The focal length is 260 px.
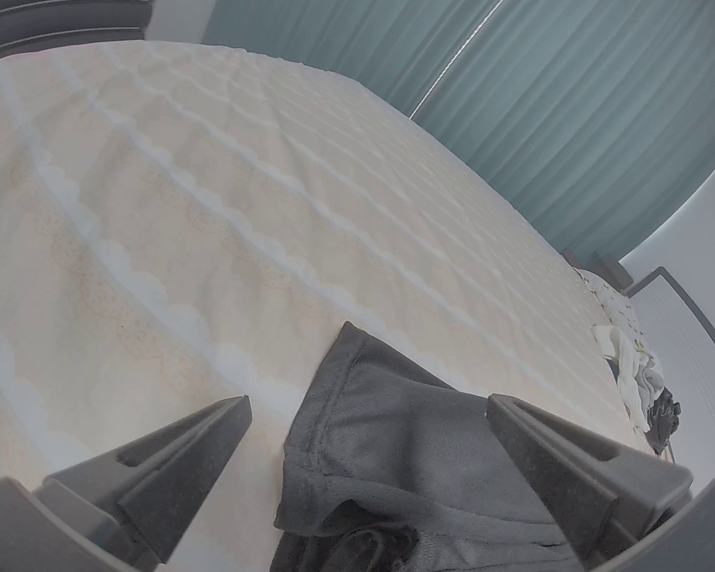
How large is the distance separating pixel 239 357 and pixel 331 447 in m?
0.060

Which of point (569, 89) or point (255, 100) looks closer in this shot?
point (255, 100)

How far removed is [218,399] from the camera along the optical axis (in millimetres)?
101

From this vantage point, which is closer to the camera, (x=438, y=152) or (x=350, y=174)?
(x=350, y=174)

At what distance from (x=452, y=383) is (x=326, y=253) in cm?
13.6

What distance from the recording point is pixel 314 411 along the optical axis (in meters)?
0.119

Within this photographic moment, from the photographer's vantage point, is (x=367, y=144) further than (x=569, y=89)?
No

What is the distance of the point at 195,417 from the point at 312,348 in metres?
0.075

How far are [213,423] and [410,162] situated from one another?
0.535 meters

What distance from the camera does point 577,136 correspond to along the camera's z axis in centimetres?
106.3

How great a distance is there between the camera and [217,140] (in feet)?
0.667

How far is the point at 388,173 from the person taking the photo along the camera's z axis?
373 mm

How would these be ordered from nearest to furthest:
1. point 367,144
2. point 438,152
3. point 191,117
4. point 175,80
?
1. point 191,117
2. point 175,80
3. point 367,144
4. point 438,152

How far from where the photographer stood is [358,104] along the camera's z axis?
2.103ft

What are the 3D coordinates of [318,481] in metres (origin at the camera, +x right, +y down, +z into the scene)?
(-0.017, 0.081, 0.093)

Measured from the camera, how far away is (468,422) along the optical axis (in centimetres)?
15.4

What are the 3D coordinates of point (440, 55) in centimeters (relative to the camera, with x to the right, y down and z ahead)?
(45.0, -126.3, 108.4)

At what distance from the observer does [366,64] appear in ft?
4.039

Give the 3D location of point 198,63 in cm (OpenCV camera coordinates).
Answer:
(-26.0, -35.3, 29.4)

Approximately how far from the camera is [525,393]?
22.3 centimetres

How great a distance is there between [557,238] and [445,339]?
1849 mm

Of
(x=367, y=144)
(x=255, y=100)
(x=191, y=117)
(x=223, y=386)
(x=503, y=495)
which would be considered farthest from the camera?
(x=367, y=144)

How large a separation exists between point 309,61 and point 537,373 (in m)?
1.915
